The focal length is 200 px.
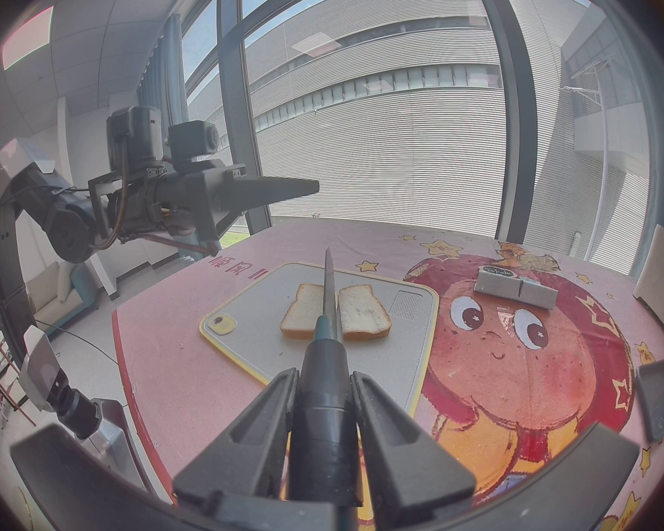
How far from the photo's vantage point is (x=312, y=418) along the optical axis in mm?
59

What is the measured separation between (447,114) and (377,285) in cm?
82.5

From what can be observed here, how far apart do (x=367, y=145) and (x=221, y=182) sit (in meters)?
0.890

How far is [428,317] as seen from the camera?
0.198 meters

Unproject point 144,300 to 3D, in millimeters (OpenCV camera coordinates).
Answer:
(-361, 65, 284)

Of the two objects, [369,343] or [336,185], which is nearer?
[369,343]

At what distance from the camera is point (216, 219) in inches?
5.08

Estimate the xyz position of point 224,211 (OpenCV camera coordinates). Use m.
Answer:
(-0.086, -0.044, 0.143)

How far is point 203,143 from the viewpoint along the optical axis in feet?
0.418

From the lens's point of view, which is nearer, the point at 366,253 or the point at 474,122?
the point at 366,253

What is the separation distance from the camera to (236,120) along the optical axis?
1.048 meters

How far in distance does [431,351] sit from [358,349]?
7.0 cm

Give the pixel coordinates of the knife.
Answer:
(327,296)

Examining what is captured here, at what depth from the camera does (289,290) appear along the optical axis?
0.270m

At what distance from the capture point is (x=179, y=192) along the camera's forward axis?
0.129 meters

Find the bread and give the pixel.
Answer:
[301, 311]

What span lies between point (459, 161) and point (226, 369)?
3.156ft

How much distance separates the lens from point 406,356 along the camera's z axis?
158 mm

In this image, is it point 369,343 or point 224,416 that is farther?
point 369,343
